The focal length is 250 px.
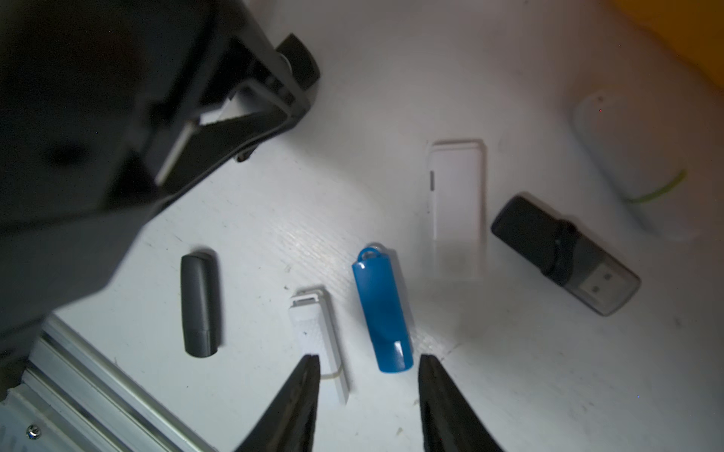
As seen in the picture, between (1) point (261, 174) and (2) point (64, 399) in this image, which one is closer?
(1) point (261, 174)

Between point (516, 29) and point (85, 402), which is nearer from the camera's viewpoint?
point (516, 29)

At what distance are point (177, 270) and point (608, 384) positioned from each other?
0.686 feet

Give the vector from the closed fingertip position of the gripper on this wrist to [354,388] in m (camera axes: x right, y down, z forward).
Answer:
(-0.004, 0.027, 0.034)

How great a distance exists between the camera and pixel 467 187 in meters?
0.099

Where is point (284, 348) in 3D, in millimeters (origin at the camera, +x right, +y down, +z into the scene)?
(-40, 60, 132)

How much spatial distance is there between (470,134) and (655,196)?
0.066m

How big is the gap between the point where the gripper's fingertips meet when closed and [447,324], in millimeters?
44

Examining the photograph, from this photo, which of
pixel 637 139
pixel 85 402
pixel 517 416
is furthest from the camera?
pixel 85 402

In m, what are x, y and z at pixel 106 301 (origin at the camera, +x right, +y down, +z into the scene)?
(-0.149, 0.042, 0.148)

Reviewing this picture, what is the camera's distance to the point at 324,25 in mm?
104

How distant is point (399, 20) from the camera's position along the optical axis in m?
0.100

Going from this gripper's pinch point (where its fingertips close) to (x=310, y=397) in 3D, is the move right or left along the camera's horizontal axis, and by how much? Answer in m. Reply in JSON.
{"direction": "left", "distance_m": 0.018}

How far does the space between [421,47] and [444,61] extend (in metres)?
0.010

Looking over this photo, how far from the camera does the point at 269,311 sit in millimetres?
130

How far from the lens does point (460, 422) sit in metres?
0.062

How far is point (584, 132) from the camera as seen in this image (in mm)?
93

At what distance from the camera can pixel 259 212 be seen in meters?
0.122

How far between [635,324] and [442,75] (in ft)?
0.397

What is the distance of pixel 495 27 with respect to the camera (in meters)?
0.095

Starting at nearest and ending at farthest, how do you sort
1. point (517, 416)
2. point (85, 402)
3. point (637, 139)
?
point (637, 139) → point (517, 416) → point (85, 402)

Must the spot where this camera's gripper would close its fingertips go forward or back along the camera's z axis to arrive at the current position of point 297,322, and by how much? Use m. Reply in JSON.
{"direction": "forward", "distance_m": 0.024}

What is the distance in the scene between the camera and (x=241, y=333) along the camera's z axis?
0.444 feet

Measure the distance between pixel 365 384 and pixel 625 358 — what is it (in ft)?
0.367

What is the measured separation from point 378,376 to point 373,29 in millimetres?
145

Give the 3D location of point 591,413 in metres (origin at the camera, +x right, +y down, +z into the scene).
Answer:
(0.100, 0.076, 0.110)
